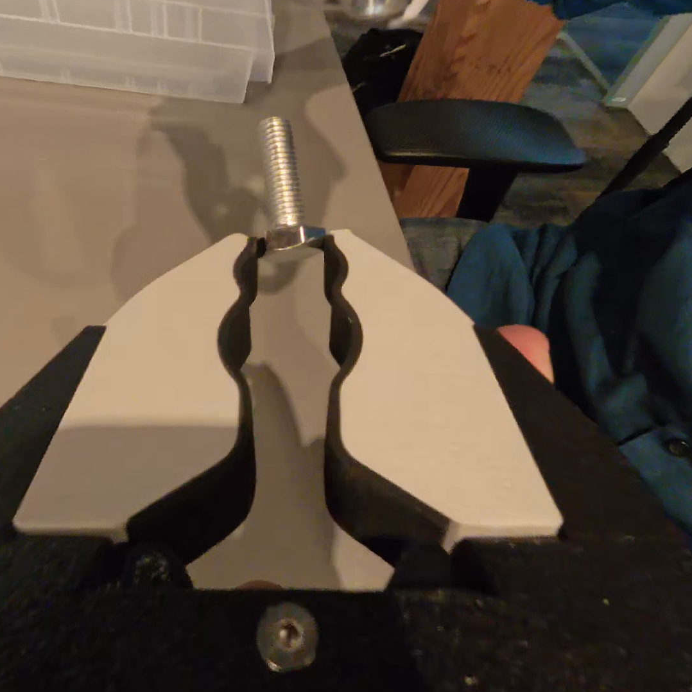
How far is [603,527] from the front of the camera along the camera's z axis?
69 millimetres

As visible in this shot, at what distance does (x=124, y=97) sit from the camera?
35.6 cm

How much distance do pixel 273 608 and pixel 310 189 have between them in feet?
1.092

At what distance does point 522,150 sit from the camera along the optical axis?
0.520 m

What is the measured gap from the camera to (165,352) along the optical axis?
0.086 meters

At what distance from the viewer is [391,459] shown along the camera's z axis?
0.074 metres

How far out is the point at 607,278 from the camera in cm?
45.0

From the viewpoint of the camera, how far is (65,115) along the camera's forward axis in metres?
0.331

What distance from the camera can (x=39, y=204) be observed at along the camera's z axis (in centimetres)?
29.0

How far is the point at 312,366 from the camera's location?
0.286 m

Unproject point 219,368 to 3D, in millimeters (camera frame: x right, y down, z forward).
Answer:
(-21, 3, 84)

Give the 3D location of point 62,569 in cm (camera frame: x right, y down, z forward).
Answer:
(-3.2, 2.4, 5.9)

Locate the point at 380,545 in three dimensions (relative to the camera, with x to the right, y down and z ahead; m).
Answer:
(0.004, 0.027, 0.077)
